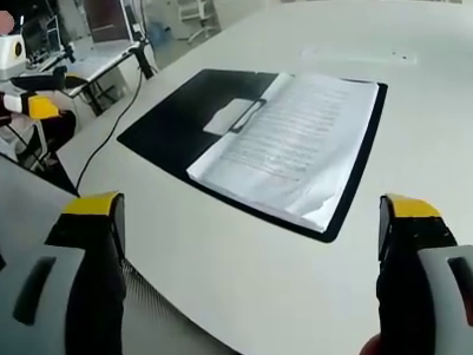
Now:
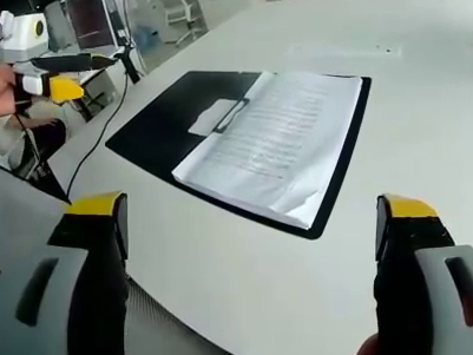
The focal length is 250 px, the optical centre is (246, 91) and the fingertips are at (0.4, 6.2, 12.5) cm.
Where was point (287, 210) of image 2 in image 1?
[303, 213]
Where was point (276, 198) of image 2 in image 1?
[292, 201]
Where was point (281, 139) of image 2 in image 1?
[298, 142]
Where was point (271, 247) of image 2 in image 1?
[284, 248]
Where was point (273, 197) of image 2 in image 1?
[289, 199]
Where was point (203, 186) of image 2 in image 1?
[218, 186]
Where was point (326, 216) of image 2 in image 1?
[341, 219]
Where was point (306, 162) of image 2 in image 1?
[322, 165]
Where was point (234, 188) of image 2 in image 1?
[250, 188]
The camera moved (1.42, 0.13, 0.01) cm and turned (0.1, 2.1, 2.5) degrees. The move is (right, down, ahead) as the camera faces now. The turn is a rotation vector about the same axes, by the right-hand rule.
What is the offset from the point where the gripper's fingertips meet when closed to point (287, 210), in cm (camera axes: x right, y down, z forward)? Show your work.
In image 1: (303, 213)
Lens distortion: too large to triangulate
Depth by eye ~ 24.6 cm
Right of the camera ~ 4.4 cm
Down from the camera ~ 12.9 cm
From the fingertips = (right, down, depth) - fingertips = (4.4, 12.9, 24.6) - (0.4, 6.2, 12.5) = (4.0, 6.7, 12.1) cm
Would closing now pinch that exact spot? no
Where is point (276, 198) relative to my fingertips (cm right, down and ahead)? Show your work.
In image 1: (292, 201)
Lens distortion: too large to triangulate
Depth by eye ~ 26.2 cm
Right of the camera ~ 3.4 cm
Down from the camera ~ 12.1 cm
From the fingertips = (right, down, depth) - fingertips = (3.4, 12.1, 26.2) - (0.4, 6.2, 12.5) = (3.0, 5.9, 13.7) cm
Would closing now pinch that exact spot? no
